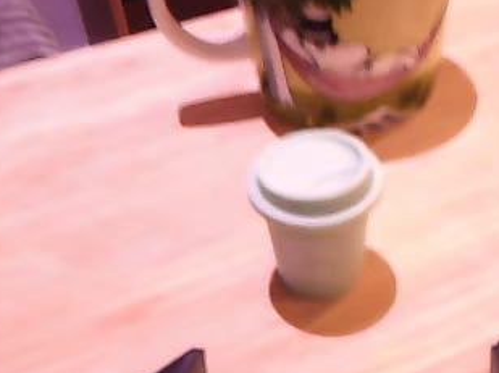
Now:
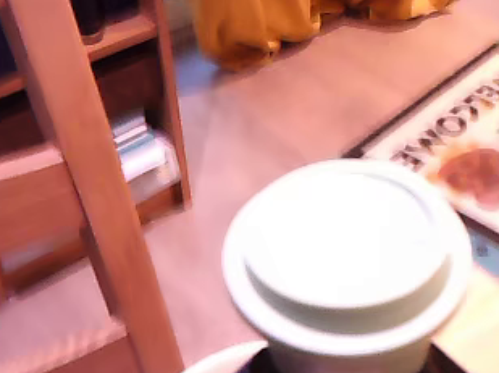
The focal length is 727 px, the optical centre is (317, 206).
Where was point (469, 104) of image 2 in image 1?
out of view
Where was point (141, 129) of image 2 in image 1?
hidden
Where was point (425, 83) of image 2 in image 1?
out of view
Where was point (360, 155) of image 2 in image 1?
out of view
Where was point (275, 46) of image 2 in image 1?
out of view
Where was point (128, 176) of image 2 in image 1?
hidden
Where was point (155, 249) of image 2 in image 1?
hidden
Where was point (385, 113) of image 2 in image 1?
out of view
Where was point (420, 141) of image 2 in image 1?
out of view
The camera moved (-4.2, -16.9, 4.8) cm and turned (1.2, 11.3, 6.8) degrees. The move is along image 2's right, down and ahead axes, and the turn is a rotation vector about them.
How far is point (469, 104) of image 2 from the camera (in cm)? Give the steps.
In image 1: out of view, so can't triangulate
Depth by eye ≈ 172.3 cm
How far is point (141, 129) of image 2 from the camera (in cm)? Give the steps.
In image 1: hidden, so can't triangulate
Depth by eye ≈ 129.2 cm
